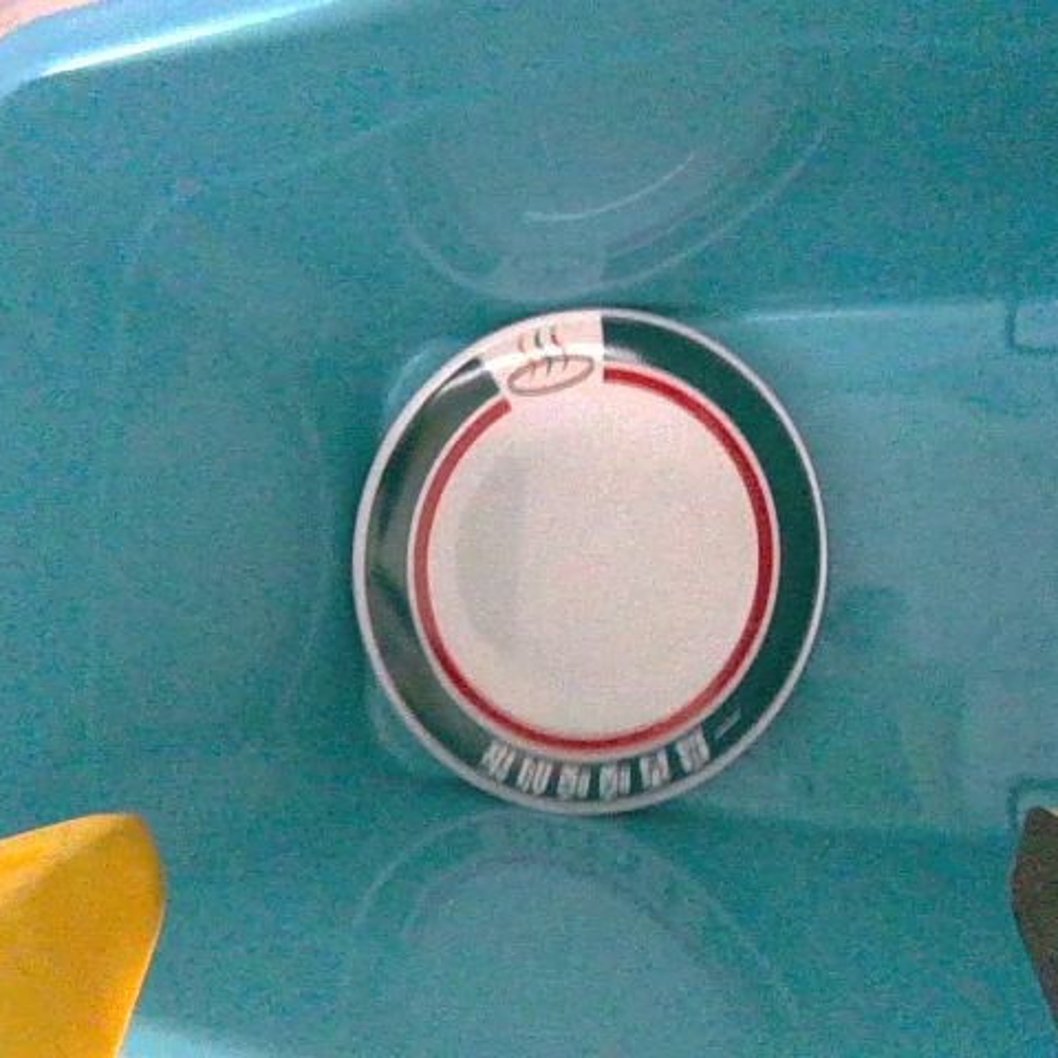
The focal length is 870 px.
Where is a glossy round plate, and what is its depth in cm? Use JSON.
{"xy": [589, 571], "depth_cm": 31.2}
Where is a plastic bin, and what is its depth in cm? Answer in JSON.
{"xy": [986, 230], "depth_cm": 24.4}
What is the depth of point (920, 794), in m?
0.286
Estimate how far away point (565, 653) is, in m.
0.309
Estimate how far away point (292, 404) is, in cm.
30.0
